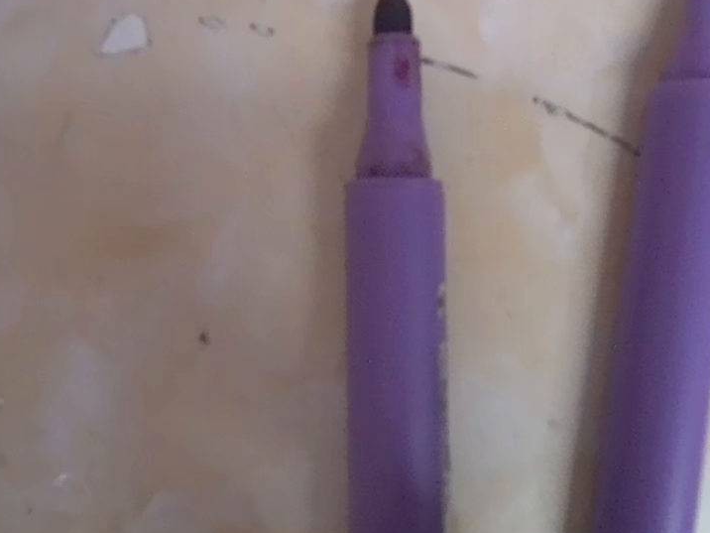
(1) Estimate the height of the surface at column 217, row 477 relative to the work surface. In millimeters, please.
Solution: 0
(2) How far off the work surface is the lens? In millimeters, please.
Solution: 106
